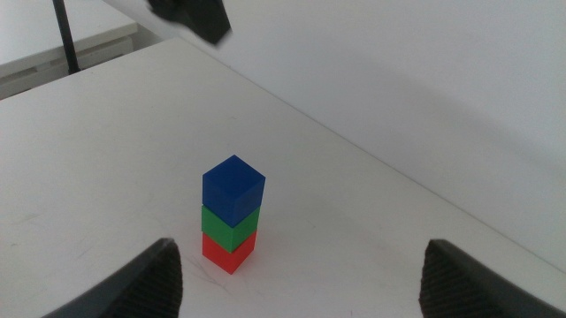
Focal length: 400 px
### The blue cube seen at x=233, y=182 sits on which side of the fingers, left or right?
left

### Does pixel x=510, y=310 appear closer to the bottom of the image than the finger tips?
yes

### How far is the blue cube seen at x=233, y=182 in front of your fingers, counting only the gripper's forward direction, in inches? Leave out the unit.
11.6

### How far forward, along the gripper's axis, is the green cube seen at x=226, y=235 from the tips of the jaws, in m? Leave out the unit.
0.307

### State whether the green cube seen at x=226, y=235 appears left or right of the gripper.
left

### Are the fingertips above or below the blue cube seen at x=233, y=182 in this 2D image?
below

